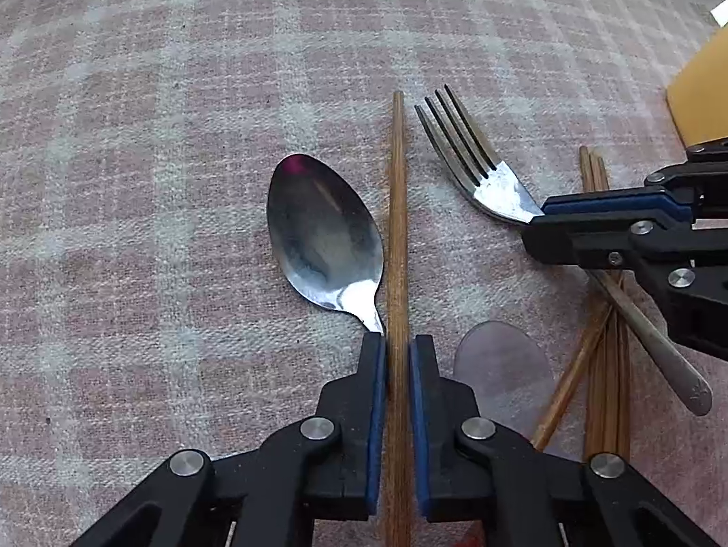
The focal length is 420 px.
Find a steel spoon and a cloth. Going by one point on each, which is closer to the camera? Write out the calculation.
Steel spoon: pixel (325, 238), depth ≈ 13.2 cm
Cloth: pixel (94, 309), depth ≈ 11.0 cm
Comparison: 11.0 < 13.2
Closer: cloth
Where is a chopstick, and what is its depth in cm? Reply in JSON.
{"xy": [397, 429], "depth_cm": 11.2}
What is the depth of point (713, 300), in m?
0.07
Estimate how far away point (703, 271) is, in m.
0.08
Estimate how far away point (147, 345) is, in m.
0.11
